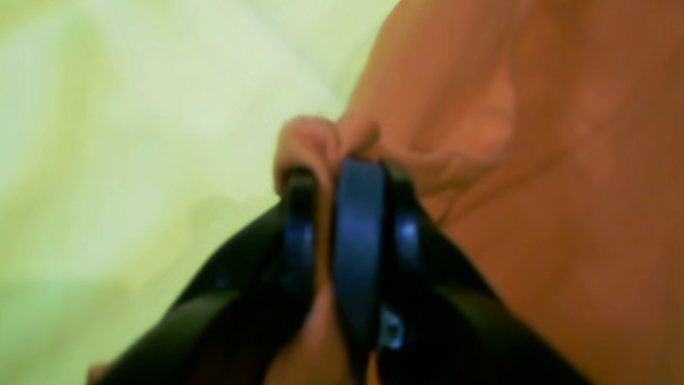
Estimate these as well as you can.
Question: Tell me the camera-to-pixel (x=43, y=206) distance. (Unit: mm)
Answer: 184 mm

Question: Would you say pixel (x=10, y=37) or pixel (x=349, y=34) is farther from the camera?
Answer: pixel (x=349, y=34)

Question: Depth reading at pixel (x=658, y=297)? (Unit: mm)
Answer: 210 mm

